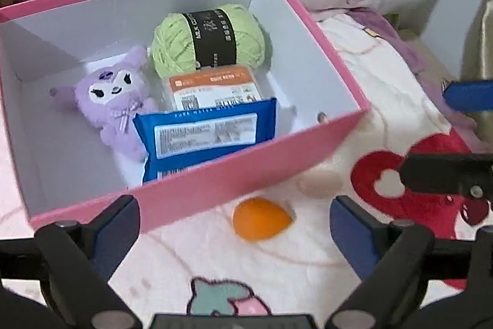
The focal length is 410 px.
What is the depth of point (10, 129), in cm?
27.6
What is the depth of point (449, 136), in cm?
46.1
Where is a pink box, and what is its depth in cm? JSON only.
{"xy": [244, 161], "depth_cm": 30.4}
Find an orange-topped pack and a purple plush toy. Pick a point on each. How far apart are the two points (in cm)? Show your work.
Orange-topped pack: pixel (213, 93), depth: about 38.2 cm
Purple plush toy: pixel (113, 105), depth: about 37.4 cm
Offset across the image: about 9.5 cm
Depth offset = 38.2 - 37.4 = 0.8 cm
Distance = sqrt(offset across the image^2 + depth offset^2) = sqrt(9.5^2 + 0.8^2) = 9.5 cm
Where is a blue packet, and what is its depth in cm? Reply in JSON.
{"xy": [206, 138], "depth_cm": 35.1}
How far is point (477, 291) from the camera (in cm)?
6.2
